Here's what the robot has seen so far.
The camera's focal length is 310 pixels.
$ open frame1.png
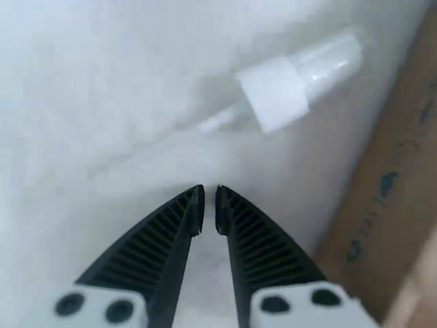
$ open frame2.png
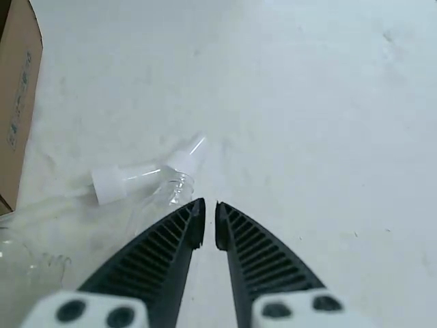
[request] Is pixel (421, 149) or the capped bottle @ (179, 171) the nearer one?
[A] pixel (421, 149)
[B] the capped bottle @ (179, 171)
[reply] [B] the capped bottle @ (179, 171)
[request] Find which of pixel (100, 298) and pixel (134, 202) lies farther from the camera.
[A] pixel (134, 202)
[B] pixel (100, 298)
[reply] [A] pixel (134, 202)
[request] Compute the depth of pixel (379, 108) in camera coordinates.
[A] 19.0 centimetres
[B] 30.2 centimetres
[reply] [B] 30.2 centimetres
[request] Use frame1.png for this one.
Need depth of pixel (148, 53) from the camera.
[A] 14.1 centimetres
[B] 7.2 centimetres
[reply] [A] 14.1 centimetres
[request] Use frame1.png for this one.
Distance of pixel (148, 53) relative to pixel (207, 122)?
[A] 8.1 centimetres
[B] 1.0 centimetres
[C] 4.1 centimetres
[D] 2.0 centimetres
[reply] [C] 4.1 centimetres
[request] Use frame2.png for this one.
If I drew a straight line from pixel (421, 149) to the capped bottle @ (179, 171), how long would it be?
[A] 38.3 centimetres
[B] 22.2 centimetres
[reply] [B] 22.2 centimetres
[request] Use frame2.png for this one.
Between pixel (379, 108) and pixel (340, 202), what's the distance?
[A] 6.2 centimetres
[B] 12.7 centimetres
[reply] [B] 12.7 centimetres
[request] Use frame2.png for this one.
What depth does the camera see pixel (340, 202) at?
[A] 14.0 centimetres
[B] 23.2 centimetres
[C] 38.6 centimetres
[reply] [B] 23.2 centimetres
